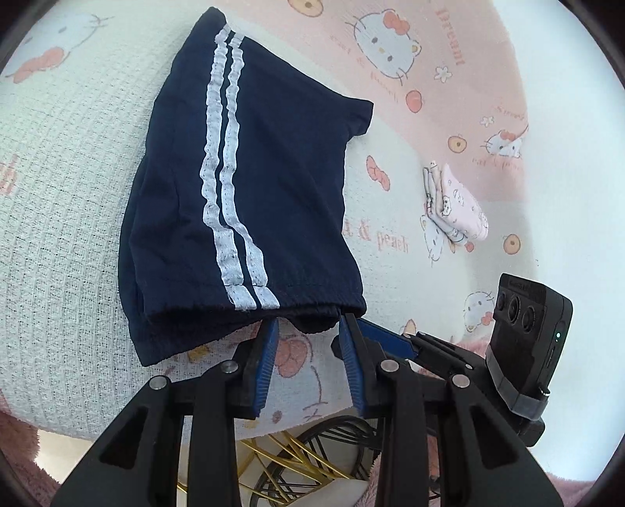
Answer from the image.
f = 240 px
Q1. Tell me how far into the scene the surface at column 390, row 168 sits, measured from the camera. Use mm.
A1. 314

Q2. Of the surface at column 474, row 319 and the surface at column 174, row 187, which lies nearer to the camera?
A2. surface at column 174, row 187

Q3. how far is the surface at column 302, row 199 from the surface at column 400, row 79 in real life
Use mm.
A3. 444

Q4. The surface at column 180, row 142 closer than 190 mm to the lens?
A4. Yes

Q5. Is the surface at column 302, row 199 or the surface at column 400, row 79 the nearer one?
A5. surface at column 302, row 199

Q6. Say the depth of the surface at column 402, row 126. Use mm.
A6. 393

